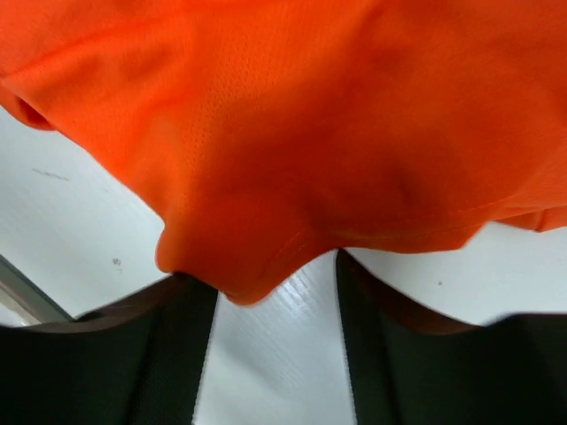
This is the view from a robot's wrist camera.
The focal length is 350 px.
Out of point 159,146 and point 256,336, closest to the camera is point 159,146.
The scene depth at point 400,350 is 2.5 inches.
From the lens, point 307,187 is about 4.6 inches away.
